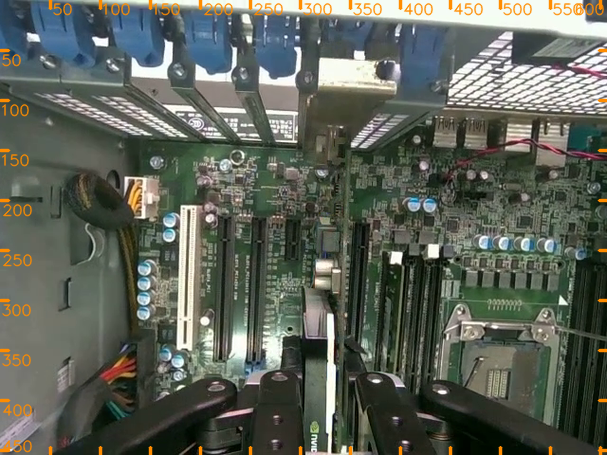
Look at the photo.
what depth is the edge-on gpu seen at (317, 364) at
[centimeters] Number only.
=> 12.7
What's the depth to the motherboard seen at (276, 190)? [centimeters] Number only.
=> 22.8
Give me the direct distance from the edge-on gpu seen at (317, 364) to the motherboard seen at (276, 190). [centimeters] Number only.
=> 12.5
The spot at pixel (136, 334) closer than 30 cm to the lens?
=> Yes
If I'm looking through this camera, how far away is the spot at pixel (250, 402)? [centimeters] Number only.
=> 9.8
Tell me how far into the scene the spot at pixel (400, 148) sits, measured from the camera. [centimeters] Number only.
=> 22.7
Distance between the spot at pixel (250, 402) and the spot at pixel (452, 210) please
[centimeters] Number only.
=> 18.0
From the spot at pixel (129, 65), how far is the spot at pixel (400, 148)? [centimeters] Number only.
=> 15.9
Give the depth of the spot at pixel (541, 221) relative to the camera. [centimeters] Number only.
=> 23.2
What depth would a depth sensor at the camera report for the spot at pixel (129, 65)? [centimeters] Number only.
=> 11.8
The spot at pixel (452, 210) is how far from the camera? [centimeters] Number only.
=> 23.1
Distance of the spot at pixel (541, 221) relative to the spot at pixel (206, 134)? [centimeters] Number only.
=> 21.0
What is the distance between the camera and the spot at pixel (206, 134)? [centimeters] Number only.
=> 20.3
